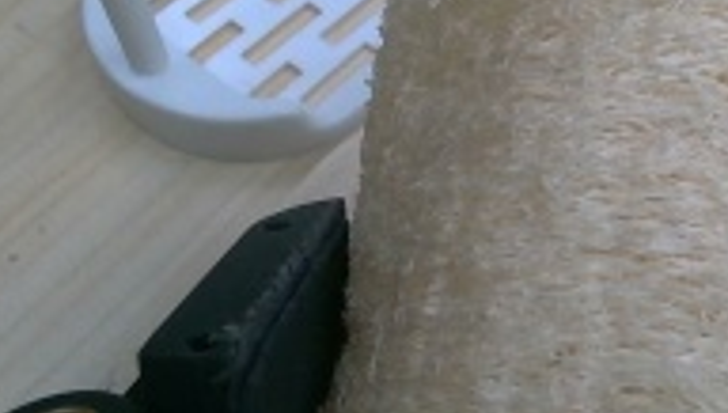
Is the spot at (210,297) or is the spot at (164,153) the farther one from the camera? Of the two, the spot at (210,297) and the spot at (164,153), the farther is the spot at (164,153).
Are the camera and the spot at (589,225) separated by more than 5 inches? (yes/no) No.
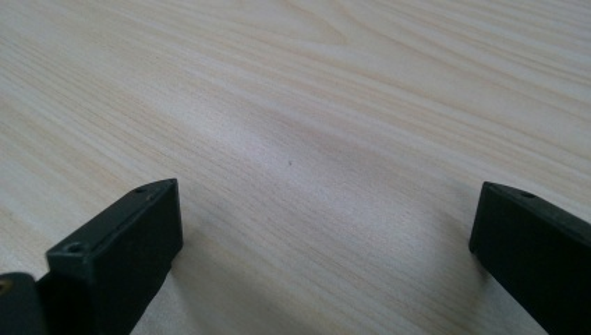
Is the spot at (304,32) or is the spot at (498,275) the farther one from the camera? Of the two, the spot at (304,32) and the spot at (498,275), the farther is the spot at (304,32).
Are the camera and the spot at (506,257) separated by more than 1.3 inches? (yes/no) Yes.
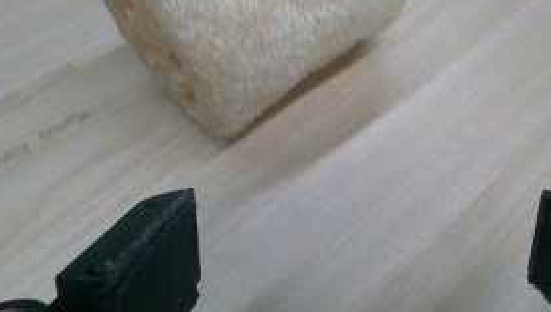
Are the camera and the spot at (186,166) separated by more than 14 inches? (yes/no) No.
